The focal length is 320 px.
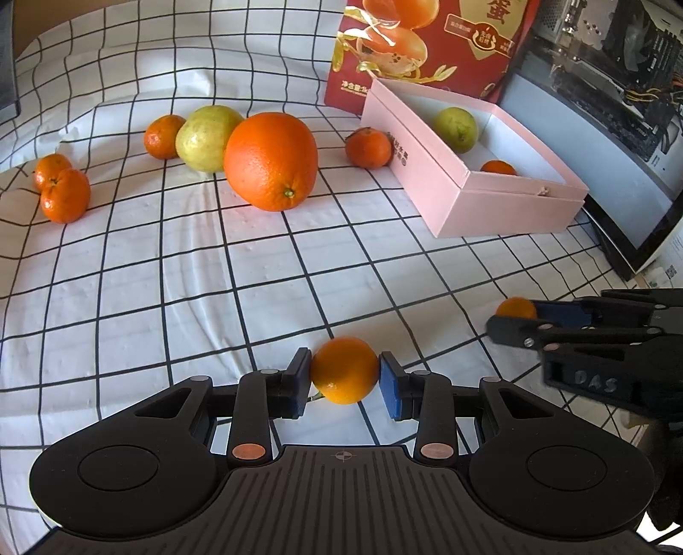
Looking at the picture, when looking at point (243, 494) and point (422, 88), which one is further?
point (422, 88)

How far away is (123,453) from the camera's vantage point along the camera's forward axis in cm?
5.0

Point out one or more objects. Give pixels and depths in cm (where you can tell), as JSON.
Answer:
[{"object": "yellow-green fruit", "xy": [205, 137], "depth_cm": 21.5}, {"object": "red carton", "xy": [427, 43], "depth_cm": 29.5}, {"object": "dark monitor", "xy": [635, 245]}]

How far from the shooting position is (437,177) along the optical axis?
0.24 meters

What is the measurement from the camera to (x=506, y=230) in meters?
0.27

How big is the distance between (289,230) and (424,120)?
0.837 ft

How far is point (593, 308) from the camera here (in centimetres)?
15.6

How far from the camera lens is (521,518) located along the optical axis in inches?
1.46

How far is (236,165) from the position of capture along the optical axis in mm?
198

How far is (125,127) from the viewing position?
9.96 inches

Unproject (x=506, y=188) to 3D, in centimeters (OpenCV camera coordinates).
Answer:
(13.2, -7.4, 22.4)

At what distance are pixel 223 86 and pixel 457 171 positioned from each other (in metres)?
0.27

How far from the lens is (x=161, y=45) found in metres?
0.25

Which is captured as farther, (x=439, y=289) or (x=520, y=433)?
(x=439, y=289)

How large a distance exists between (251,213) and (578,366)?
0.23 metres

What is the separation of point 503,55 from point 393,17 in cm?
16.2

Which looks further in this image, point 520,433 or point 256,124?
point 256,124

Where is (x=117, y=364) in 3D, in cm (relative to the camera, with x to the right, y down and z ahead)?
(-12.7, 4.7, 14.4)
